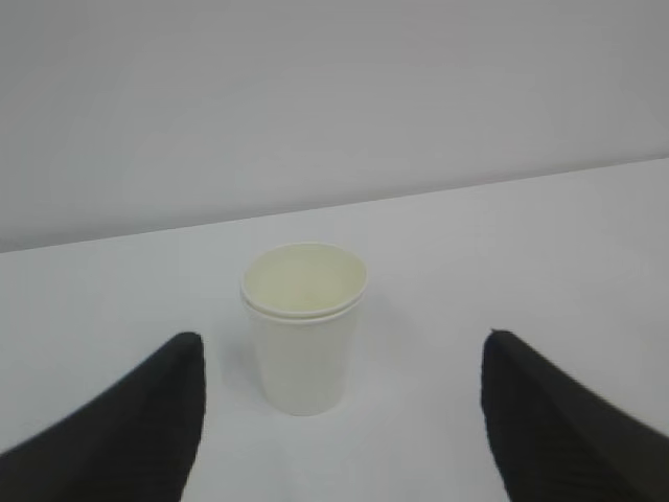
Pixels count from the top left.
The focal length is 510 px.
Along the gripper's forward direction, how far do the fingertips have left to the paper cup seen at <304, 335>? (in m)
0.132 meters.

Are you pointing at the paper cup seen at <304, 335> closely enough that the miss is under 0.03 meters? Yes or no?
No.

